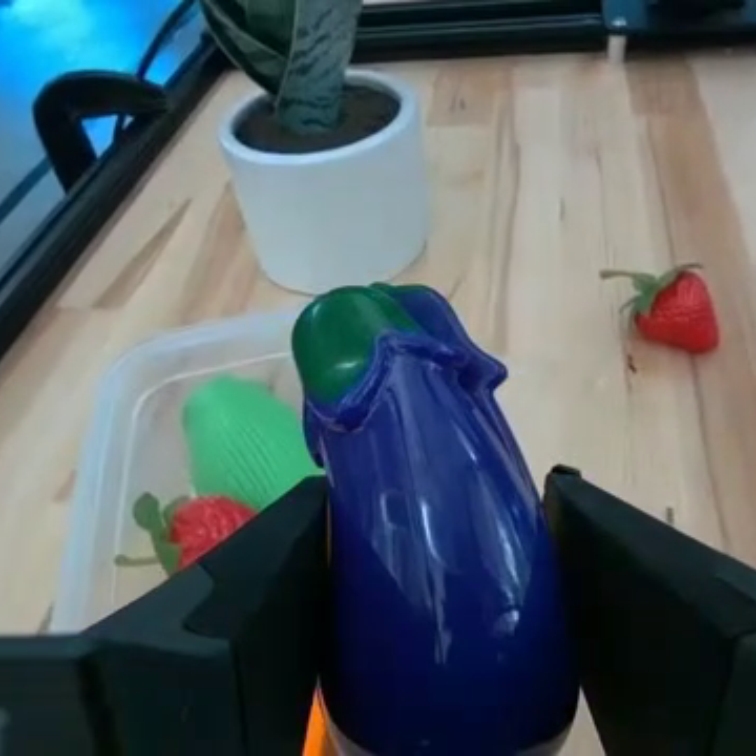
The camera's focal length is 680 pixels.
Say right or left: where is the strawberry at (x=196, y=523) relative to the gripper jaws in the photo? left
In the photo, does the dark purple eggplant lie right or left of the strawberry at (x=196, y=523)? right
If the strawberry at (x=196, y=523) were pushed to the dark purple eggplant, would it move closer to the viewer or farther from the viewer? closer
